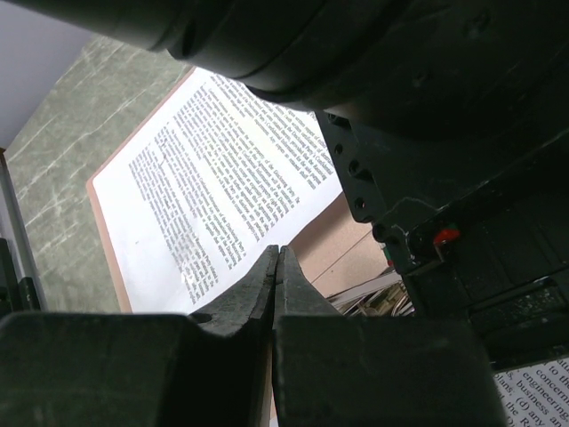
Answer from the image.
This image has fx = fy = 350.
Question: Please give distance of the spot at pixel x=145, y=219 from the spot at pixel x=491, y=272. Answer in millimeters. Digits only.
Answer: 259

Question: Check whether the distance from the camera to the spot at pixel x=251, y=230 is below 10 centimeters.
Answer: No

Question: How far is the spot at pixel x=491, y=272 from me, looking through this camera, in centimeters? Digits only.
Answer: 7.9

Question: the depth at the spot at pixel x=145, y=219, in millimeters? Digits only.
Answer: 280

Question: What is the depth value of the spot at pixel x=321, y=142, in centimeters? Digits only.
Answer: 22.0

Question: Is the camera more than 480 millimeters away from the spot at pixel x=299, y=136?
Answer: No

